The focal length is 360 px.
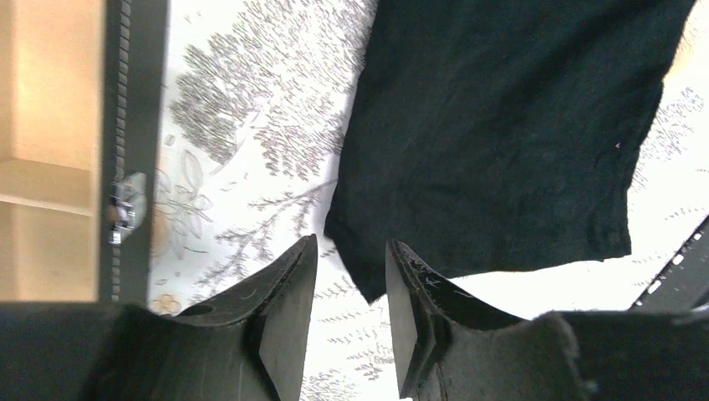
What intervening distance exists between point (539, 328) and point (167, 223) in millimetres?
206

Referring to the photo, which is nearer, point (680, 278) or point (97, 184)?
point (97, 184)

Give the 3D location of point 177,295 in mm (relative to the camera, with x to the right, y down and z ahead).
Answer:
(-107, 55, 214)

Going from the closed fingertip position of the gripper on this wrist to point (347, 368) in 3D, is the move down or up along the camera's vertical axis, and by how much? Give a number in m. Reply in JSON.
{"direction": "down", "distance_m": 0.096}

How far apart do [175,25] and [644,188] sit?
0.296 metres

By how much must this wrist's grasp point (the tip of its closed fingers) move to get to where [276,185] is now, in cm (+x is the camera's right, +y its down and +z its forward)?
(-4.2, -2.9, 5.2)

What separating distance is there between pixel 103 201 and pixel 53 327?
0.436ft

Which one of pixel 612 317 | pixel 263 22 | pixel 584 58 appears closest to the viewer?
pixel 612 317

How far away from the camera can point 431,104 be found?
0.643ft

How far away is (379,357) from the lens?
0.251 m

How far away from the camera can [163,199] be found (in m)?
0.195

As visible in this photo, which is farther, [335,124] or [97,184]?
[335,124]

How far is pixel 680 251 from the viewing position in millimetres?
259

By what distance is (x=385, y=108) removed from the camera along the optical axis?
19.2 cm

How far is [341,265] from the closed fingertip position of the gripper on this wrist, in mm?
77

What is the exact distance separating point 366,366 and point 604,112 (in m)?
0.225

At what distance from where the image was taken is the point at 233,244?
8.22 inches

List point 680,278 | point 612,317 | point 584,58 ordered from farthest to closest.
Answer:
point 680,278
point 584,58
point 612,317

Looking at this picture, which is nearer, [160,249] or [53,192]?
[53,192]

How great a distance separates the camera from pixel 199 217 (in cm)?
20.1

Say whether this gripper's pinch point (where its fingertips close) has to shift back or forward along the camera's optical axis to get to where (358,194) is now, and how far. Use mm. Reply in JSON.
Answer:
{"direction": "forward", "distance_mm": 59}

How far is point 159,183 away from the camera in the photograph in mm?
191

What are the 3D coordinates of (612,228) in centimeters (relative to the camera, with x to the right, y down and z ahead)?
(17.3, 1.6, 24.1)

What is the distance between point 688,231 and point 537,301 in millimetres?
119

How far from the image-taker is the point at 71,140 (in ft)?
0.575

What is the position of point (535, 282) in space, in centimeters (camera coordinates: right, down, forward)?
(12.5, 5.5, 25.0)
